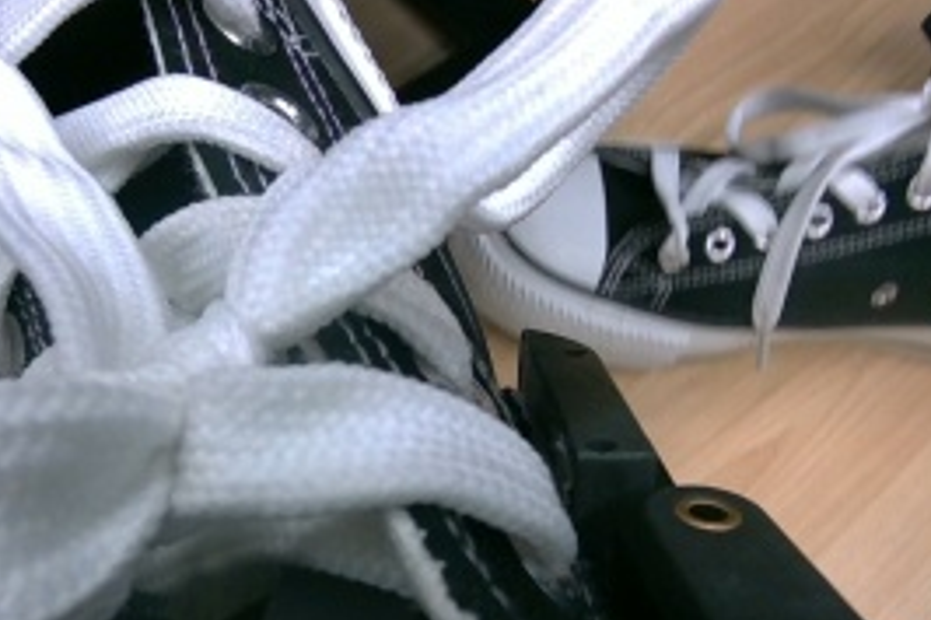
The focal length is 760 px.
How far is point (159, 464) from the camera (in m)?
0.064
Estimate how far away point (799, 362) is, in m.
0.303
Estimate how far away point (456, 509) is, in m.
0.072
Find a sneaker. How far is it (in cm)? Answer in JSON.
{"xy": [852, 232], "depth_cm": 25.0}
